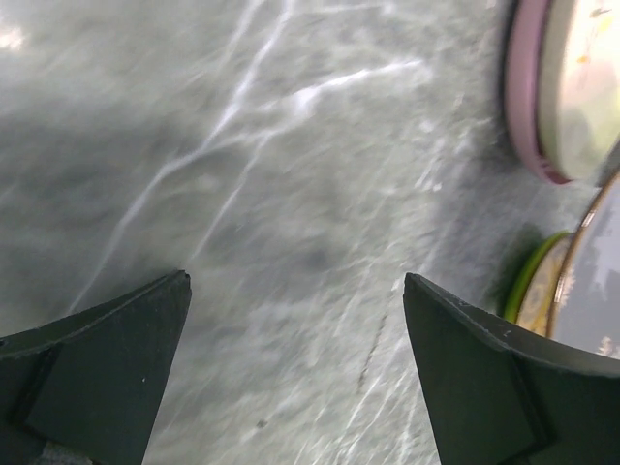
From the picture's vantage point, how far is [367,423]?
0.896ft

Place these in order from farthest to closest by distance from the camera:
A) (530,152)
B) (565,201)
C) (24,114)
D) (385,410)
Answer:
(565,201) → (385,410) → (530,152) → (24,114)

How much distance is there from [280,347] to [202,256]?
0.071 metres

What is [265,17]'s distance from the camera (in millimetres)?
144

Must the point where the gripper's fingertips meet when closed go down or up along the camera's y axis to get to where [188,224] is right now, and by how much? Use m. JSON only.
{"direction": "up", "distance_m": 0.022}

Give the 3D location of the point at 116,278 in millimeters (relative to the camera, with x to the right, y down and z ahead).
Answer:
(-69, 16, 136)

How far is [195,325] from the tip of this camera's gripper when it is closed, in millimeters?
49

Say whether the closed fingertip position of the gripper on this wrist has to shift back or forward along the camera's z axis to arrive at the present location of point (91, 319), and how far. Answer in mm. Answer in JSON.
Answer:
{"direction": "back", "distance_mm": 56}

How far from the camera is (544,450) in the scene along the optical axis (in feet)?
0.208

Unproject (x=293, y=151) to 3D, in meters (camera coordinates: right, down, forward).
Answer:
(-0.007, -0.037, 0.169)

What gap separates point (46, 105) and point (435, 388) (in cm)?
14.1

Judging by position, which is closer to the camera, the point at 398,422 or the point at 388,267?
the point at 388,267

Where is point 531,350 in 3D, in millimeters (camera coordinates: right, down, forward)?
(45, 23, 75)

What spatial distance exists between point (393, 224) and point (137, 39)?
0.529ft

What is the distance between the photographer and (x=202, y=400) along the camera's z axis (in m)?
0.176

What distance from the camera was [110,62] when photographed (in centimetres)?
11.7

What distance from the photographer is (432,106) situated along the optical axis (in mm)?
220

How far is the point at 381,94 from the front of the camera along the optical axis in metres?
0.193

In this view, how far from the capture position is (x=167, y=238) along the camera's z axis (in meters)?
0.144

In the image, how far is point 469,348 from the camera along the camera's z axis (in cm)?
8.7

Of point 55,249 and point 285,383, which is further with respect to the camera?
point 285,383

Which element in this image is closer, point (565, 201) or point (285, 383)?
point (285, 383)

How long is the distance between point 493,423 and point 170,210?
0.121 meters

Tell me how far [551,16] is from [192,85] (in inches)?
7.91

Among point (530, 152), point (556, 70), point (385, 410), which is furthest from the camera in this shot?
point (385, 410)

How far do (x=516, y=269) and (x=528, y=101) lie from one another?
192 millimetres

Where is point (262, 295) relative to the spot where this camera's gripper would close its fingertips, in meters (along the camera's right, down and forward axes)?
(-0.016, 0.011, 0.031)
